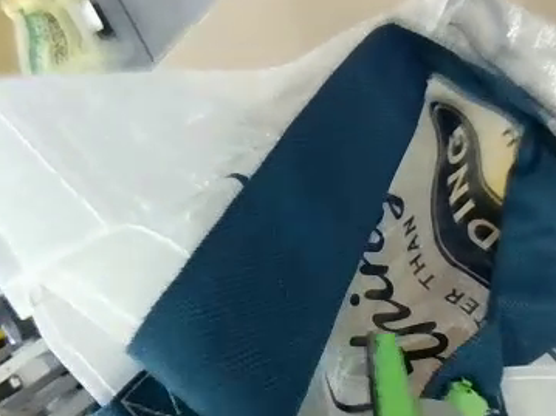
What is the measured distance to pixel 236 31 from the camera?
0.414 m

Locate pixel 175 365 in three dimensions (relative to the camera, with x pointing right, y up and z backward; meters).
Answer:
(-0.021, -0.033, -0.113)

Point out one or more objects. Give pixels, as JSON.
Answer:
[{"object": "navy handle", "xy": [290, 254]}, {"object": "oval logo", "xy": [470, 195]}]

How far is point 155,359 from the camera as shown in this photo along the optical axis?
113 mm

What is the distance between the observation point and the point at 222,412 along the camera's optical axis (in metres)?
0.111

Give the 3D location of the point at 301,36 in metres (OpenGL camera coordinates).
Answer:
(0.017, 0.121, -0.381)

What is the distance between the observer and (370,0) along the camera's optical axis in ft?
1.111

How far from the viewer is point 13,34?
71.78 inches

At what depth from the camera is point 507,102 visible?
0.780ft

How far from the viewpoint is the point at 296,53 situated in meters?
0.390

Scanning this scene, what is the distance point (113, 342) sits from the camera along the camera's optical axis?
0.427 ft
